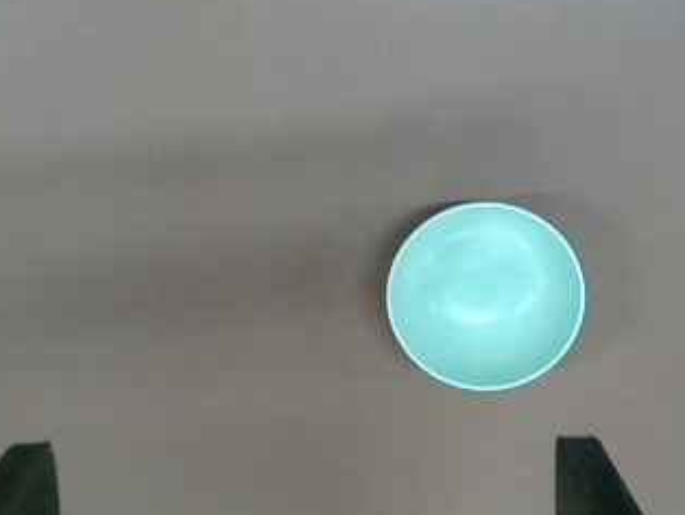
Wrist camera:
Grasp planning: width of the green bowl (centimetres)? A rough figure will do. Write numbers in words.
Thirteen centimetres
